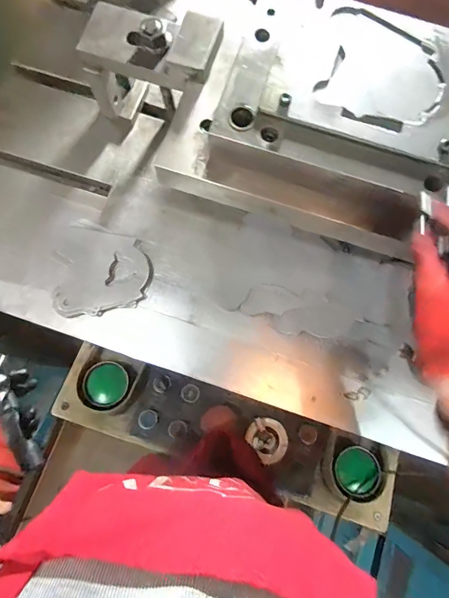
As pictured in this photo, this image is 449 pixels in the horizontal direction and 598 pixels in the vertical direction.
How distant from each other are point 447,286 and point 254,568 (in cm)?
25.9

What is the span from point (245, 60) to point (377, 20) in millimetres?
163

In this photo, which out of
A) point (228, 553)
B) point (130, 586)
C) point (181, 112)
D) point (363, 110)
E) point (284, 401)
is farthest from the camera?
point (284, 401)

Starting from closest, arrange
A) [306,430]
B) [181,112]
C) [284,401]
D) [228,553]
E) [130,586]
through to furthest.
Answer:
[130,586] < [228,553] < [181,112] < [284,401] < [306,430]

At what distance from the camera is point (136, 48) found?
50.8 cm

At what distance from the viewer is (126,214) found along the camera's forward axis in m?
0.607

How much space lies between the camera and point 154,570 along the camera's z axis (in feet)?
0.730

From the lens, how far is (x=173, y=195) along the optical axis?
59.6 centimetres

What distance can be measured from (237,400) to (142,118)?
0.492 meters

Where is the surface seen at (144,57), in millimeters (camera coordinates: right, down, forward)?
(-105, -318, 510)

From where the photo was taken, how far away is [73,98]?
679 mm

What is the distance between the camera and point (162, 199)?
1.964 feet

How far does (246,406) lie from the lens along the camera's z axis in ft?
2.056

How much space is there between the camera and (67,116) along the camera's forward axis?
67.4 centimetres

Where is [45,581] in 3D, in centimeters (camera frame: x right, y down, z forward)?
(-10.2, 16.2, 22.2)

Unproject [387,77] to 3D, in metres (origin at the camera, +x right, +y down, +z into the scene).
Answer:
(0.185, -0.253, 0.441)

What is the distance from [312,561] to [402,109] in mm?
448

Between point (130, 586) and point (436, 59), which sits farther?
point (436, 59)

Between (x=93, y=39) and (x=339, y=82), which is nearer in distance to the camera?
(x=339, y=82)

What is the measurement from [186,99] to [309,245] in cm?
25.6

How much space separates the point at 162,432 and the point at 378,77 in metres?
0.561

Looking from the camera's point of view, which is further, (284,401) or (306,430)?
(306,430)

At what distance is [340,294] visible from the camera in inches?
21.24
